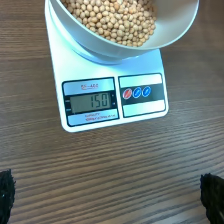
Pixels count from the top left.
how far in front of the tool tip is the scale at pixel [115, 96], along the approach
Roughly 176 mm

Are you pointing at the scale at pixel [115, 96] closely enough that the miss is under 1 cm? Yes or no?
No

